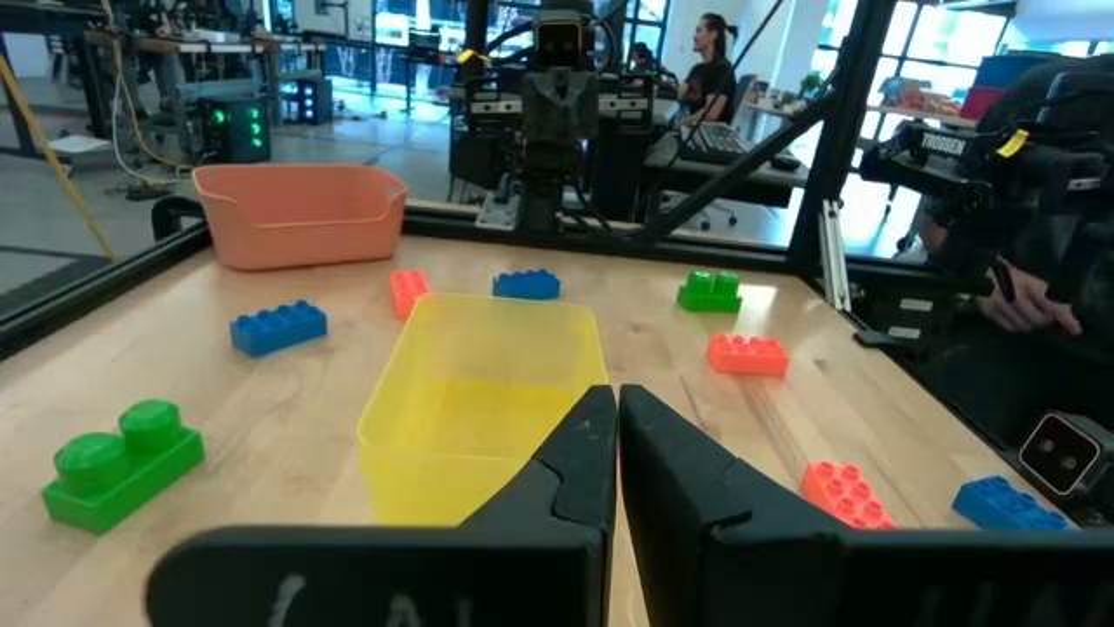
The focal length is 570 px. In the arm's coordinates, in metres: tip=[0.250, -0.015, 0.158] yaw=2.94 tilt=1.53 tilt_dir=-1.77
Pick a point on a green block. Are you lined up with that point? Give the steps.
Green block: pixel (114, 469)
Where the gripper would land, going straight down: below the image
Error right in the image ≈ -0.215 m
Error up in the image ≈ 0.128 m
Image right, in the arm's axes = (cos(yaw), sin(yaw)) = (cos(2.94), sin(2.94)) = (-0.980, 0.200)
Image up, in the arm's axes = (-sin(yaw), cos(yaw)) = (-0.200, -0.980)
Move = error right · image right + error up · image up = -0.215 · (-0.980, 0.200) + 0.128 · (-0.200, -0.980) = (0.185, -0.168) m
Goal = tip + move = (0.250, -0.015) + (0.185, -0.168) = (0.435, -0.183) m
Length of the move = √(0.185² + (-0.168)²) = 0.250 m
Lined up (within 0.02 m)? 0.250 ≥ 0.02, so no
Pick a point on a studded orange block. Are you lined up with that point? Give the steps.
Studded orange block: pixel (838, 490)
Where the gripper would land, going straight down: below the image
Error right in the image ≈ 0.169 m
Error up in the image ≈ 0.173 m
Image right, in the arm's axes = (cos(yaw), sin(yaw)) = (cos(2.94), sin(2.94)) = (-0.980, 0.200)
Image up, in the arm's axes = (-sin(yaw), cos(yaw)) = (-0.200, -0.980)
Move = error right · image right + error up · image up = 0.169 · (-0.980, 0.200) + 0.173 · (-0.200, -0.980) = (-0.200, -0.136) m
Goal = tip + move = (0.250, -0.015) + (-0.200, -0.136) = (0.050, -0.151) m
Length of the move = √((-0.200)² + (-0.136)²) = 0.242 m
Lined up (within 0.02 m)? 0.242 ≥ 0.02, so no
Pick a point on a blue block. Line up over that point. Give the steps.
Blue block: pixel (281, 328)
Where the gripper would land, going straight down: below the image
Error right in the image ≈ -0.214 m
Error up in the image ≈ 0.302 m
Image right, in the arm's axes = (cos(yaw), sin(yaw)) = (cos(2.94), sin(2.94)) = (-0.980, 0.200)
Image up, in the arm's axes = (-sin(yaw), cos(yaw)) = (-0.200, -0.980)
Move = error right · image right + error up · image up = -0.214 · (-0.980, 0.200) + 0.302 · (-0.200, -0.980) = (0.149, -0.339) m
Goal = tip + move = (0.250, -0.015) + (0.149, -0.339) = (0.399, -0.354) m
Length of the move = √(0.149² + (-0.339)²) = 0.370 m
Lined up before moving (within 0.02 m)? 0.370 ≥ 0.02, so no
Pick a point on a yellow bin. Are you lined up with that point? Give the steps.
Yellow bin: pixel (496, 359)
Where the gripper would land, going straight down: below the image
Error right in the image ≈ -0.046 m
Error up in the image ≈ 0.290 m
Image right, in the arm's axes = (cos(yaw), sin(yaw)) = (cos(2.94), sin(2.94)) = (-0.980, 0.200)
Image up, in the arm's axes = (-sin(yaw), cos(yaw)) = (-0.200, -0.980)
Move = error right · image right + error up · image up = -0.046 · (-0.980, 0.200) + 0.290 · (-0.200, -0.980) = (-0.013, -0.293) m
Goal = tip + move = (0.250, -0.015) + (-0.013, -0.293) = (0.237, -0.308) m
Length of the move = √((-0.013)² + (-0.293)²) = 0.293 m
Lined up (within 0.02 m)? 0.293 ≥ 0.02, so no
